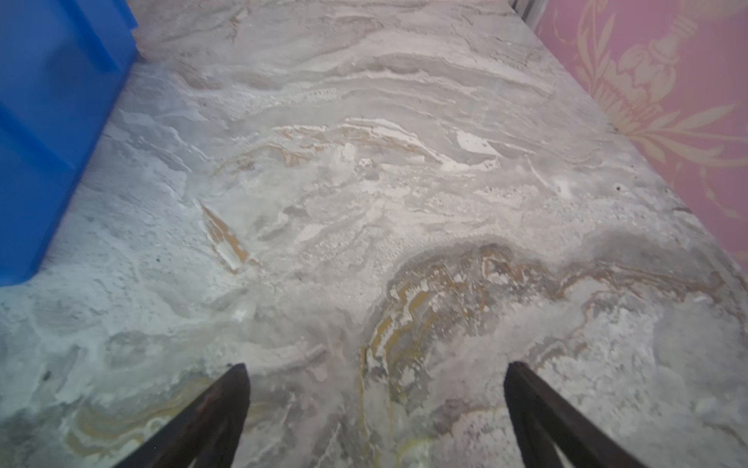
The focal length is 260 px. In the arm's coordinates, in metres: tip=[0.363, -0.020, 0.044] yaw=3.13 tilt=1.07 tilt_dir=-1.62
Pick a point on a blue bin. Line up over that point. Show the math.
Blue bin: pixel (68, 52)
Spot straight below the gripper: (369, 387)
Error right in the picture ≈ -0.188 m
Error up in the picture ≈ 0.166 m
Picture right, in the arm's axes = (cos(yaw), sin(yaw)) = (cos(3.13), sin(3.13)) = (-1.000, 0.012)
Picture up, in the arm's axes = (-sin(yaw), cos(yaw)) = (-0.012, -1.000)
Move = error right * picture right + error up * picture up = -0.188 * (-1.000, 0.012) + 0.166 * (-0.012, -1.000) = (0.186, -0.168) m
New position = tip + move = (0.363, -0.020) + (0.186, -0.168) = (0.549, -0.188) m
Length of the move = sqrt(0.186^2 + (-0.168)^2) = 0.251 m
Lined up already (within 0.02 m)? 0.251 >= 0.02, so no
